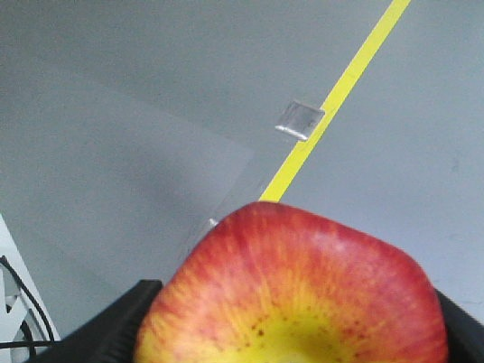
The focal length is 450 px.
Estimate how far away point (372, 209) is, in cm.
116.0
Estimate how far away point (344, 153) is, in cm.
126.0
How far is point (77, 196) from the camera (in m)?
1.39
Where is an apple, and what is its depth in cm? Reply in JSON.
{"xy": [295, 324], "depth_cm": 9.6}
